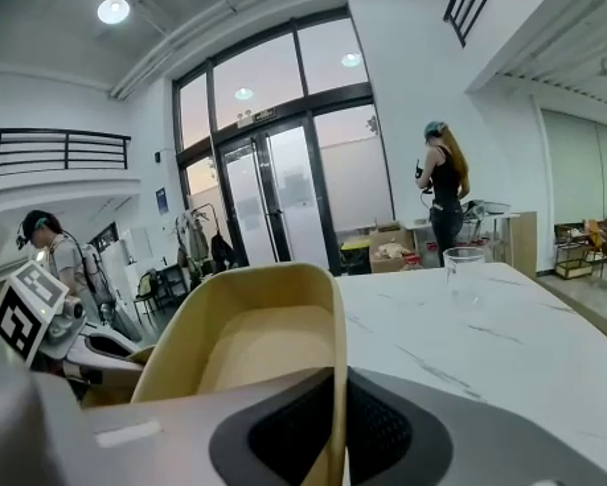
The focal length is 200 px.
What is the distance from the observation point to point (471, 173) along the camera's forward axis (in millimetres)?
1955

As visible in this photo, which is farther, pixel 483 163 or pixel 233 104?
pixel 233 104

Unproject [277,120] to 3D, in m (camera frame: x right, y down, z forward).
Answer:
(-0.445, -1.869, 2.938)

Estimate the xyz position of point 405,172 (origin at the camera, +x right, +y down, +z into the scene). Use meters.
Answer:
(1.238, -0.928, 2.284)

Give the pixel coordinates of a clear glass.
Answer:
[462,271]

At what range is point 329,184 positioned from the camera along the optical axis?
2856 millimetres

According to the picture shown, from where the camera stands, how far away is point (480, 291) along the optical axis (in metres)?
0.307

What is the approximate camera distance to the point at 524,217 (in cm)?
167.6

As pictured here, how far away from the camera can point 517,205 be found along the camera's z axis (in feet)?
5.726

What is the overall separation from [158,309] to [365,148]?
468.8 cm

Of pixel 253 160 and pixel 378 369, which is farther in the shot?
pixel 253 160

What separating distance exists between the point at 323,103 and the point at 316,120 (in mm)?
262

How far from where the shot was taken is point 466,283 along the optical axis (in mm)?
284

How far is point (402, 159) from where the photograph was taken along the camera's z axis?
2.270 metres

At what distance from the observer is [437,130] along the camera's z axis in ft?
4.130

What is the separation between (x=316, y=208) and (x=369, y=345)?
2.772m

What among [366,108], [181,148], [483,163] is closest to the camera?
[483,163]

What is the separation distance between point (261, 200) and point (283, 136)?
3.375ft
